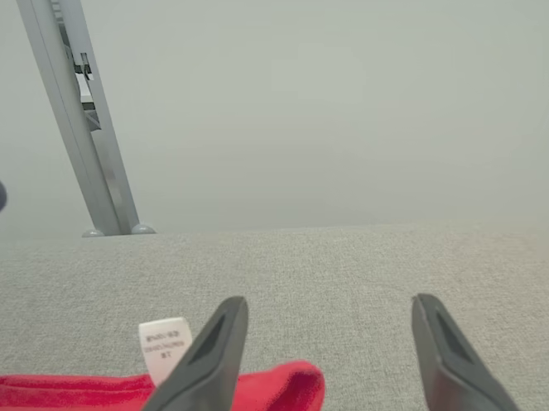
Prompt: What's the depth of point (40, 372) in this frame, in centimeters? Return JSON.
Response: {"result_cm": 23.3}

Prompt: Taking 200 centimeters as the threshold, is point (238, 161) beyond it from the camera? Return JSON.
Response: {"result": false}

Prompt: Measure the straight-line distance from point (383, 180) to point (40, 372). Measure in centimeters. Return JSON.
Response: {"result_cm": 54.4}

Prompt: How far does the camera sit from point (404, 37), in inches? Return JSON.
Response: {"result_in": 22.8}

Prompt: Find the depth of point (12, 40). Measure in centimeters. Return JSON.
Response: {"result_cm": 61.0}

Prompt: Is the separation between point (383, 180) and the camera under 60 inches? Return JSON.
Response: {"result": true}

